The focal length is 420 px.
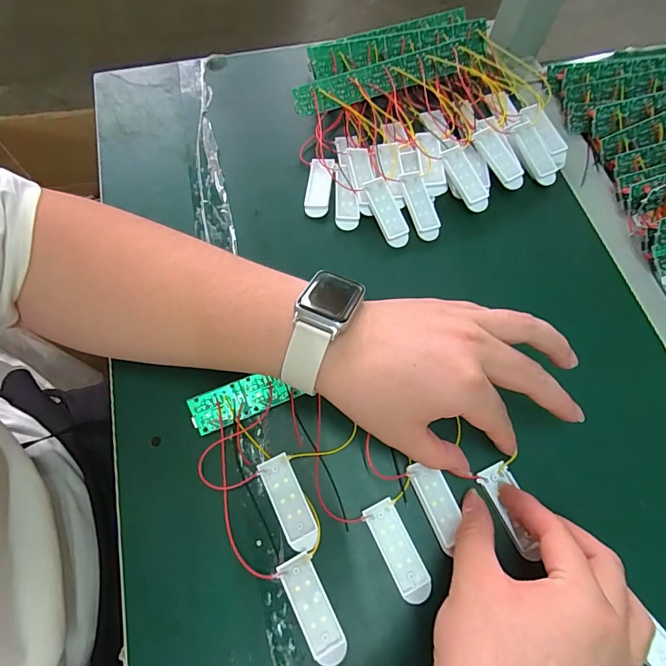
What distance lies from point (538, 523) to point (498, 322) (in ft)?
0.369

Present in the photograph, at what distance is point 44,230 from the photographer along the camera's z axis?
24.9 cm

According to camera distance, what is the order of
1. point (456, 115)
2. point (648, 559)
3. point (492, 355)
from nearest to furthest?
point (492, 355)
point (648, 559)
point (456, 115)

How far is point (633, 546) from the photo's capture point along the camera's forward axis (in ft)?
0.840

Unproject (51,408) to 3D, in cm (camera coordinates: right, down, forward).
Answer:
(-27.3, 7.3, 40.6)

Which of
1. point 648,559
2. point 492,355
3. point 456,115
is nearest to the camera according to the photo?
point 492,355

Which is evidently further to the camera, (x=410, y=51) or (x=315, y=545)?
(x=410, y=51)

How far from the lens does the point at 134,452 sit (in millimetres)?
281

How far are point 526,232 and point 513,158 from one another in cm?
6.7

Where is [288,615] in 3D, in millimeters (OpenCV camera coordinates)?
(-26, 163, 242)

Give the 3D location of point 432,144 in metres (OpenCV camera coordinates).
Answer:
(0.086, -0.163, 0.364)

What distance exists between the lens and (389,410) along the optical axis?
22.7 cm

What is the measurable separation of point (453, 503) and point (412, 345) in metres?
0.113

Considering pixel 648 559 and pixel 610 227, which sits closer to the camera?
pixel 648 559

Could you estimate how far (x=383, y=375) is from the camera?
0.725 ft

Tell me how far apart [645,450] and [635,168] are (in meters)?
0.246

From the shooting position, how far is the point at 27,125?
0.630 metres

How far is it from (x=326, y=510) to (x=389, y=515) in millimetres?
39

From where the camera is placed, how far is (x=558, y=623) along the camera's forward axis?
18.2 cm

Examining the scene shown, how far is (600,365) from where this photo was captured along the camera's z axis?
301mm

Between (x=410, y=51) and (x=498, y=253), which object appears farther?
(x=410, y=51)

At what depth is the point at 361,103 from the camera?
375 millimetres

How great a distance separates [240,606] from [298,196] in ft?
0.986
